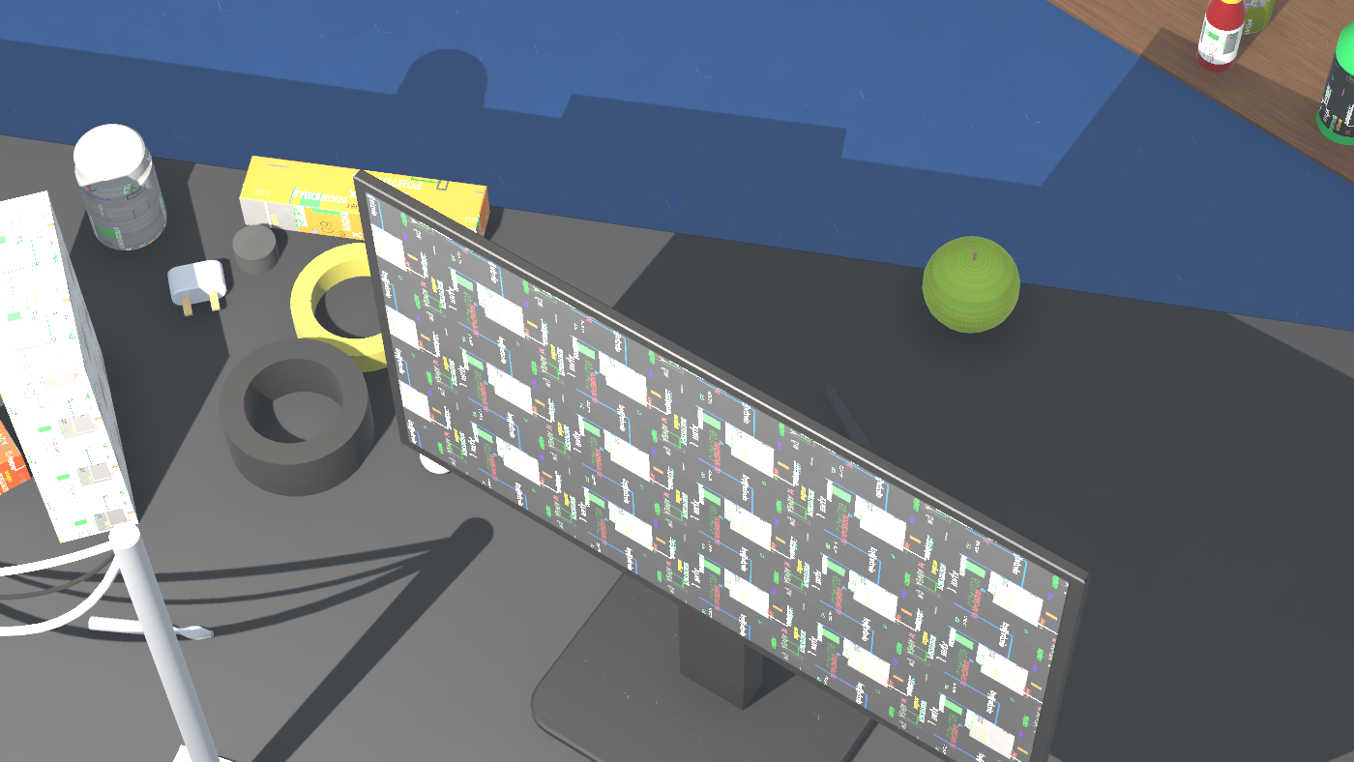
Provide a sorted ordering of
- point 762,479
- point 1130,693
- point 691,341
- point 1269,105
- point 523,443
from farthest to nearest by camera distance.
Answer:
1. point 1269,105
2. point 691,341
3. point 1130,693
4. point 523,443
5. point 762,479

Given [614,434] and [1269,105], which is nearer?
[614,434]

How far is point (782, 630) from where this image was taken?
6.225 feet

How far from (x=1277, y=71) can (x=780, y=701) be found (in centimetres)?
150.9

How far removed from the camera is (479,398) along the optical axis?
1905 millimetres

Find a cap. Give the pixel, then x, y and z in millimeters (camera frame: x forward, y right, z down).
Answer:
(255, 249), at (2275, -336, -105)

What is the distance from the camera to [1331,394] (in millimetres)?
2216

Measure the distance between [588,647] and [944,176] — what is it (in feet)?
4.19

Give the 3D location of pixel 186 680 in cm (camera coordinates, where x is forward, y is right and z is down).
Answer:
(185.2, -31.9, 19.5)

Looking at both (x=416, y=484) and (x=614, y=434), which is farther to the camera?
(x=416, y=484)

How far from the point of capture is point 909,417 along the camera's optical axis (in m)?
2.21

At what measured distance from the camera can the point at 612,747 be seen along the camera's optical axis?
80.79 inches

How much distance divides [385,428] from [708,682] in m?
0.34

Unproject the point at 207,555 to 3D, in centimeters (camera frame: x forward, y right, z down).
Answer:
(215.1, -35.5, 13.2)

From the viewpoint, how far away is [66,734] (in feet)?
6.80

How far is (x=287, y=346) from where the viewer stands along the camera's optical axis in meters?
2.19

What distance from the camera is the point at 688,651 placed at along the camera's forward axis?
6.706 feet

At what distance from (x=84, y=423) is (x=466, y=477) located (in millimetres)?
277
